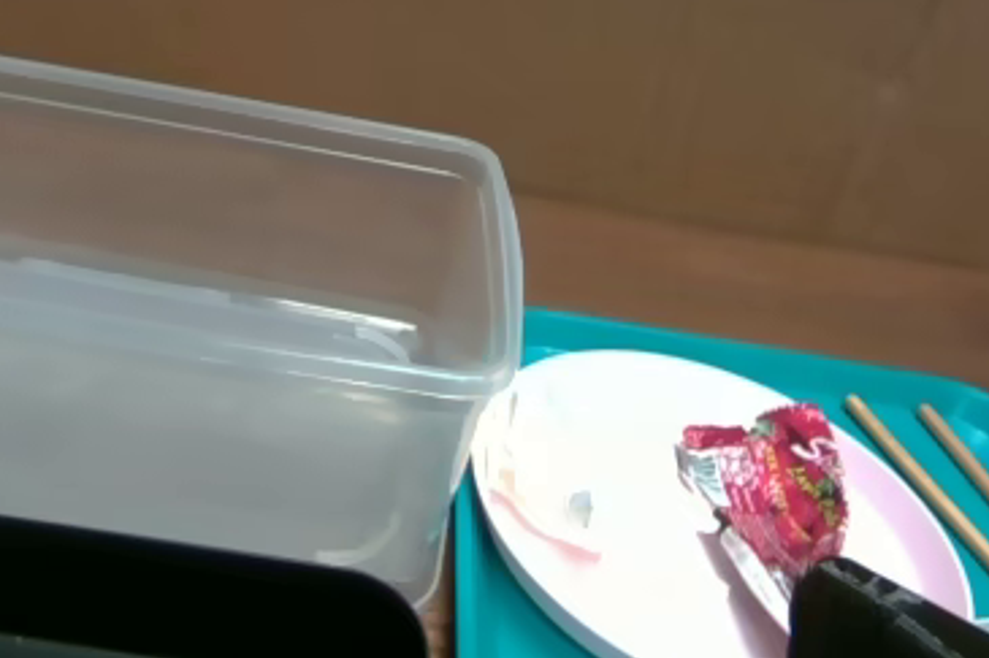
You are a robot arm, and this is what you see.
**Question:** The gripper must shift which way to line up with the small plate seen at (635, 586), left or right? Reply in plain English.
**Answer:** Should be right.

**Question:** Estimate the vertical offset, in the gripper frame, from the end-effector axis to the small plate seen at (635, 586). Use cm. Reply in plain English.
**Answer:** The gripper should go 16.4 cm down.

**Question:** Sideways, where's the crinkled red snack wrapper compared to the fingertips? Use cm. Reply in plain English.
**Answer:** Around 15.0 cm right.

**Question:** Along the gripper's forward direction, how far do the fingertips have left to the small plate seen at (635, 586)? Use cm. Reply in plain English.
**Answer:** 16.3 cm more.

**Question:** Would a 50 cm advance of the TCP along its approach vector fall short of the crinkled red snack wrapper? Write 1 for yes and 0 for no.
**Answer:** 0

